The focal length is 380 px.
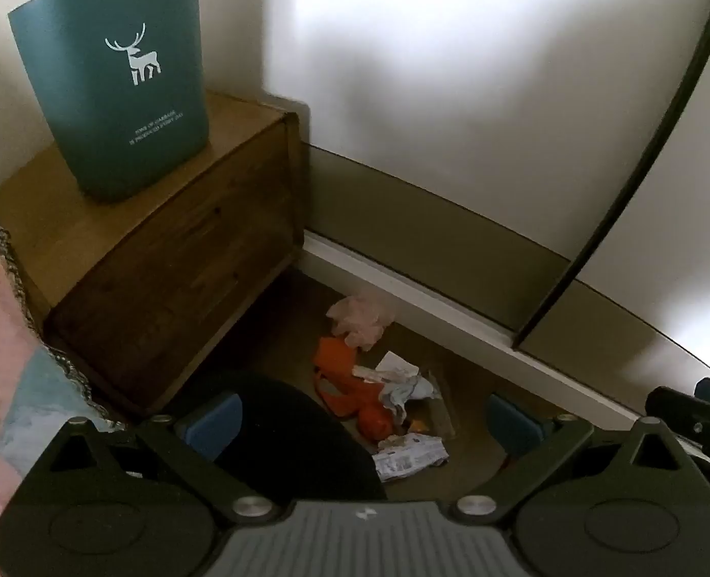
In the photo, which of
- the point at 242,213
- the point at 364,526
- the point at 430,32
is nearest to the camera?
the point at 364,526

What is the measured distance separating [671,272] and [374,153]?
0.516 m

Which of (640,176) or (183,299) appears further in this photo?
(183,299)

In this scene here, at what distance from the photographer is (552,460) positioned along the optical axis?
0.070m

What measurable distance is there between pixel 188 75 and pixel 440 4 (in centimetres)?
32.2

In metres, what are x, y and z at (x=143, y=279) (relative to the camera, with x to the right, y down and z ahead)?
(-0.276, -0.013, 0.446)

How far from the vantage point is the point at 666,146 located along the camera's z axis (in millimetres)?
318

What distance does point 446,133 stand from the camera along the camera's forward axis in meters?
0.523

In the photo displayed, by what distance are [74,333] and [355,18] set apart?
1.794ft

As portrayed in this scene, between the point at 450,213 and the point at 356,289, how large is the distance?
0.311 m

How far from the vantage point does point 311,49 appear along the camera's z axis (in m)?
0.515

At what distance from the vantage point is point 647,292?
18.49 inches

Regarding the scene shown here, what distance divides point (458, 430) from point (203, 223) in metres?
0.622

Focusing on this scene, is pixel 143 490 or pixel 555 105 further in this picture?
pixel 555 105

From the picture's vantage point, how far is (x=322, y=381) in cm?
77.3

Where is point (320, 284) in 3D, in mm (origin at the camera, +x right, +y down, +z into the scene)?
(-82, -11, 917)

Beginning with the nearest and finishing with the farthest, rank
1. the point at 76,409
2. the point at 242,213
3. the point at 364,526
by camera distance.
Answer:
the point at 364,526 < the point at 76,409 < the point at 242,213

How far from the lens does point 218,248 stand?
0.573 metres

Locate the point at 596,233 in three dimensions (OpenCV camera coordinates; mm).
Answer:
(354, -84, 481)

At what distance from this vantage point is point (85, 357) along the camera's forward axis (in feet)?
1.276

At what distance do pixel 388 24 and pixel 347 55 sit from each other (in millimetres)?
89

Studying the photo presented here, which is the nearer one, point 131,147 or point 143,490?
point 143,490

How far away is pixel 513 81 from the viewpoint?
16.11 inches
